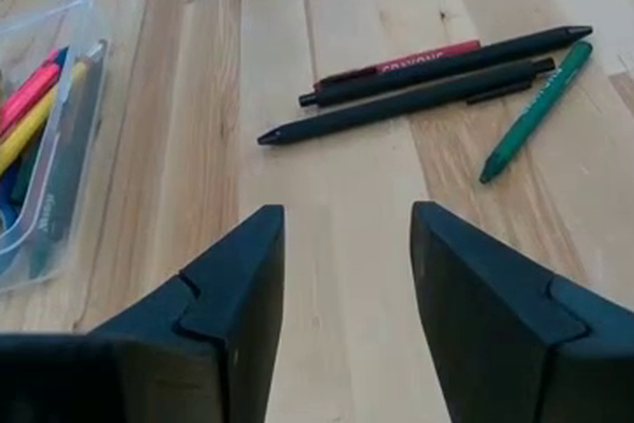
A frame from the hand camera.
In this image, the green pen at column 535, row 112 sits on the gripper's right.
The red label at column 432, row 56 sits 0.196 metres from the gripper's fingertips.
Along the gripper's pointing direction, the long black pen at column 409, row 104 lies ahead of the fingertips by 0.164 metres.
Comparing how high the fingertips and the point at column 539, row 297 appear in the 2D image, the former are higher.
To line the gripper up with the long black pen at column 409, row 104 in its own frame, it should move 0.042 metres to the right and 0.024 metres down.
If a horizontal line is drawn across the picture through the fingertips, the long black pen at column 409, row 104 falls above it.
